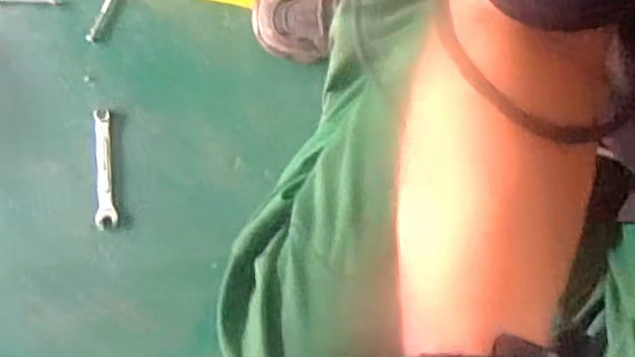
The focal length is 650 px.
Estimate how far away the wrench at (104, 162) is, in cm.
66.1
